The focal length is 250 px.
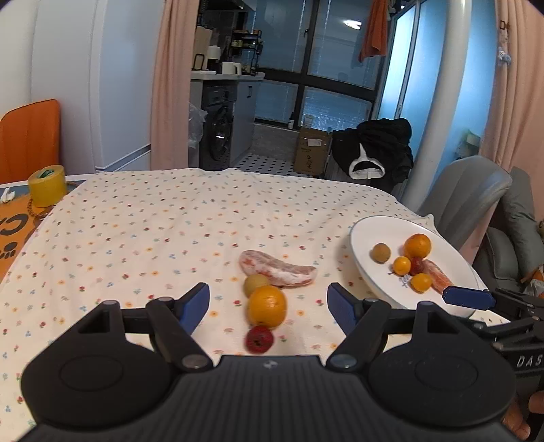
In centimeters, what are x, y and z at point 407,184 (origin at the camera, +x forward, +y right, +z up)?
(122.0, 74.8, 23.4)

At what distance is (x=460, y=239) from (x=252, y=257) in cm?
97.2

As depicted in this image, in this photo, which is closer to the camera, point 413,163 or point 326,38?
point 413,163

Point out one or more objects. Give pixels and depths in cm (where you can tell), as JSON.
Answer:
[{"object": "orange mat", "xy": [13, 227]}, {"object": "white plate", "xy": [367, 234], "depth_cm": 33.8}, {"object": "yellow tape roll", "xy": [47, 185]}, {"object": "small red fruit", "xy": [259, 339], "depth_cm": 19.6}, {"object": "yellow-green fruit", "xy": [255, 283], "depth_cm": 24.5}, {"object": "grey chair", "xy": [465, 193], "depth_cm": 88.6}]

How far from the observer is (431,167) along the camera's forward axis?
42.84 inches

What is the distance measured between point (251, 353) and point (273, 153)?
2.72 metres

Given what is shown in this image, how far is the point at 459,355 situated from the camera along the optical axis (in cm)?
4.9

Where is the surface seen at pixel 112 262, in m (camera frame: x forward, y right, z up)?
(0.253, -0.183, -0.040)

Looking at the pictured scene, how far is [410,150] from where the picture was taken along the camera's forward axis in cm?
109.1

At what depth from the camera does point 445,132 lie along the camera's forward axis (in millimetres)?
979

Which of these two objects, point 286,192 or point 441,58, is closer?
point 286,192

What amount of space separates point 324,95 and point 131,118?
2180 millimetres

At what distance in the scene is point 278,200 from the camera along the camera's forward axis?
439 millimetres

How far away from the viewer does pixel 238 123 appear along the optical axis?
214.1 cm

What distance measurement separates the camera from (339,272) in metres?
0.30

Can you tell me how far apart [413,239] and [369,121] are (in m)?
1.06

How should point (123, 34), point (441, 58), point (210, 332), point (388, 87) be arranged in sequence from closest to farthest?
1. point (210, 332)
2. point (123, 34)
3. point (441, 58)
4. point (388, 87)

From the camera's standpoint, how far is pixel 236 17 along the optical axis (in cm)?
201.6
